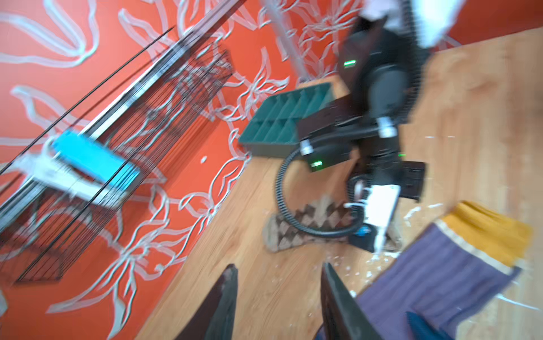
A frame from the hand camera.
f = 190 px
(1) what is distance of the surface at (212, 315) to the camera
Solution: 6.3 centimetres
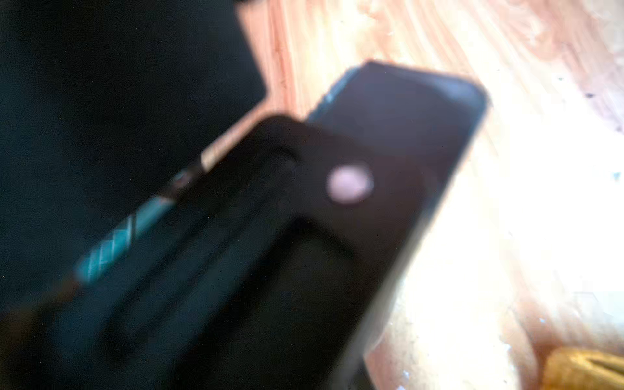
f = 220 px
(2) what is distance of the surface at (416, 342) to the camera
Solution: 13.6 centimetres
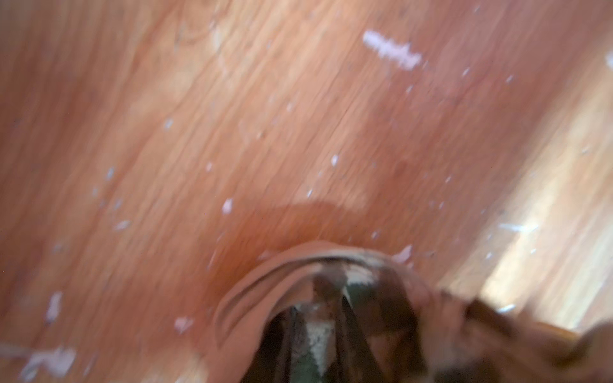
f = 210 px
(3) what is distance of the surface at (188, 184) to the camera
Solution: 8.1 centimetres
